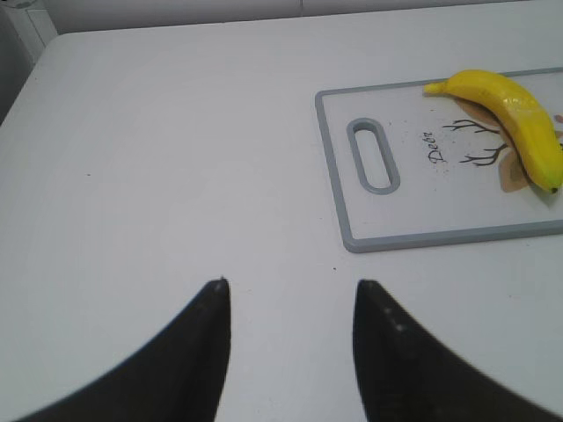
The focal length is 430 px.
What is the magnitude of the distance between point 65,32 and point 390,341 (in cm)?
75.9

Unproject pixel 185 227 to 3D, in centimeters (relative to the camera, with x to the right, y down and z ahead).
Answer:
(-9.6, 2.8, 41.9)

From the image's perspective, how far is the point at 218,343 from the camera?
0.102m

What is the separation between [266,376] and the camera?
32.7cm

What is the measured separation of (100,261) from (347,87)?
13.58 inches

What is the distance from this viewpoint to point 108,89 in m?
0.568

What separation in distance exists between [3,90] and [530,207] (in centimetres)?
67.9

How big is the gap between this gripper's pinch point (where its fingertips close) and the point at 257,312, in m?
0.248

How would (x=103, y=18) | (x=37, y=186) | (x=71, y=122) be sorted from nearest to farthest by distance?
1. (x=37, y=186)
2. (x=71, y=122)
3. (x=103, y=18)

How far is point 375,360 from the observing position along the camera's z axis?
0.320ft

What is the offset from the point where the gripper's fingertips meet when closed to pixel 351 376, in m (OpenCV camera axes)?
(0.048, 0.100, 0.203)

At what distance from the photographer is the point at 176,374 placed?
74mm

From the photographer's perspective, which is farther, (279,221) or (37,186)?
(37,186)

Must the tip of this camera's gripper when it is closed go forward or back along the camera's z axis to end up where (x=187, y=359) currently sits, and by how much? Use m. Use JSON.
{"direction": "back", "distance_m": 0.042}

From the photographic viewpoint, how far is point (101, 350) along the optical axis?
34.8 cm

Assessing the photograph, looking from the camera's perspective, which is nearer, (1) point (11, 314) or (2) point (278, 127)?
(1) point (11, 314)

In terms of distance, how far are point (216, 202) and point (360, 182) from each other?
0.477 ft

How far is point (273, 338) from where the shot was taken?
345 millimetres

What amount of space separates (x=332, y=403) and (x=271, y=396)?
0.044 meters

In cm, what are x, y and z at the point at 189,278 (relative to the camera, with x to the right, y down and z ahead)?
(-8.4, 7.1, 38.3)

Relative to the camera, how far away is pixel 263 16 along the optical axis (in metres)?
0.677

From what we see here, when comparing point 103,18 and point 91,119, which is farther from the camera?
point 103,18

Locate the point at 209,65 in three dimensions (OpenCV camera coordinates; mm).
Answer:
(-100, -181, 588)

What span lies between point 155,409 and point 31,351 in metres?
0.355

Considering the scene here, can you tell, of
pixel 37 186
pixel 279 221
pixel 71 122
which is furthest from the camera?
pixel 71 122

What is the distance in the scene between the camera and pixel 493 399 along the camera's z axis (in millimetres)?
67

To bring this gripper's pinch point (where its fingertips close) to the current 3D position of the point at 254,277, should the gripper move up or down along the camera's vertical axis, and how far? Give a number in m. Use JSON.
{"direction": "down", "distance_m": 0.037}
